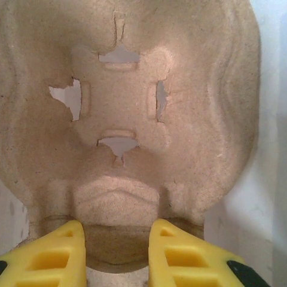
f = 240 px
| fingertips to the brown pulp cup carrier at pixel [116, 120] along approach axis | 4.5 cm |
